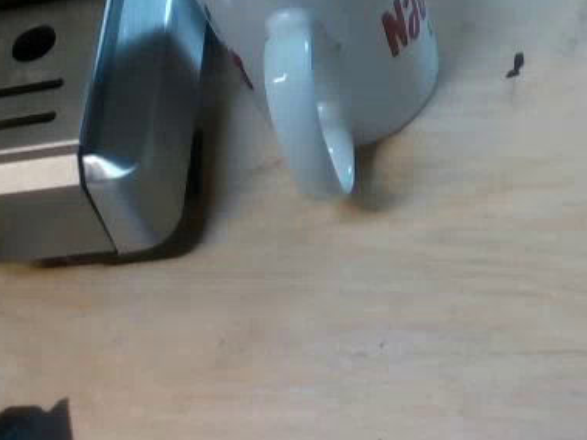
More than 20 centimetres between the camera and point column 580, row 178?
yes

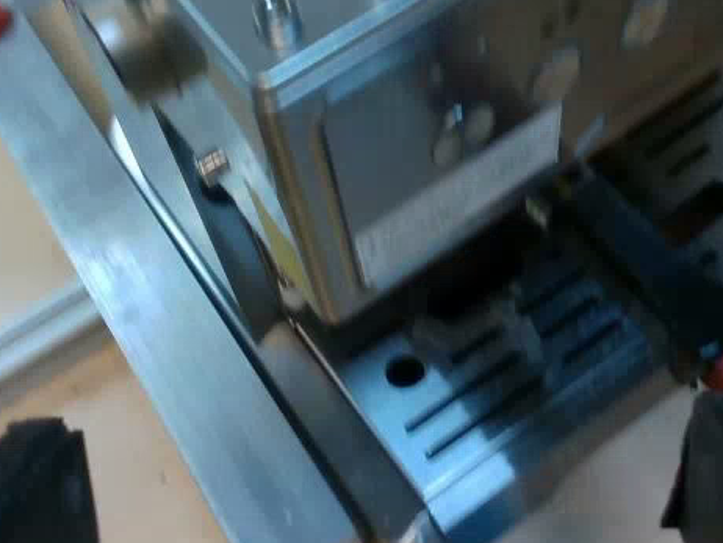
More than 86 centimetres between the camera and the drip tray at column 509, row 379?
no

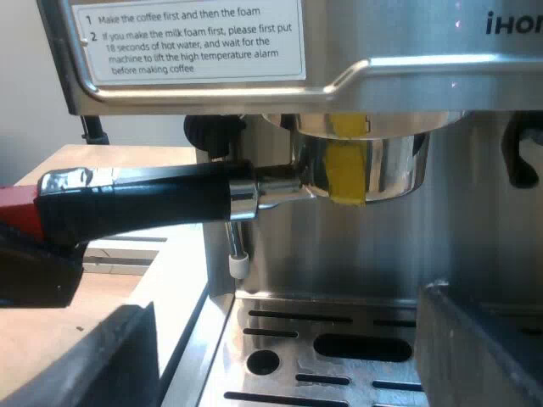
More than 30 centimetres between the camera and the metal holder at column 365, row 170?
no

